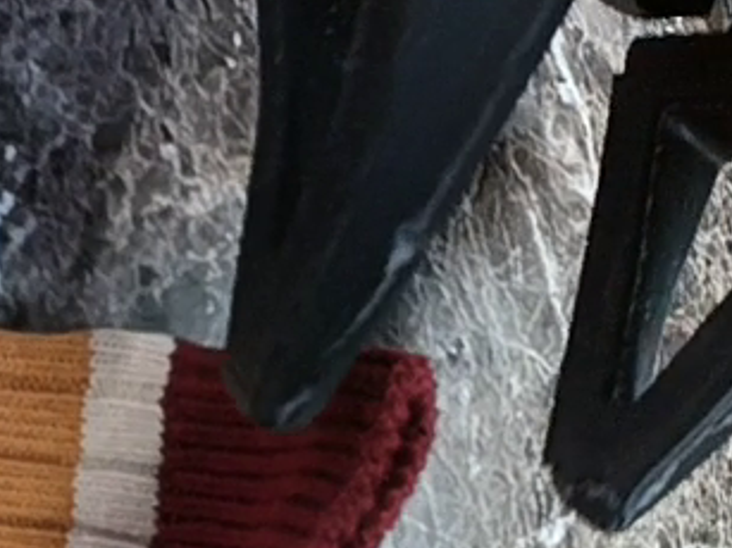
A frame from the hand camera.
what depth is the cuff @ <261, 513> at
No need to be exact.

Roughly 4 in from the viewpoint.

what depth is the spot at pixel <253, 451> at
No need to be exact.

Roughly 4 in from the viewpoint.

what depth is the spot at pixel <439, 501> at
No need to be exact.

Roughly 6 in from the viewpoint.

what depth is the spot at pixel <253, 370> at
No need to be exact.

Roughly 3 in from the viewpoint.

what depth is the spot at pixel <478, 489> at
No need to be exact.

Roughly 6 in from the viewpoint.

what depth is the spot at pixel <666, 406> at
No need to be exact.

Roughly 4 in from the viewpoint.

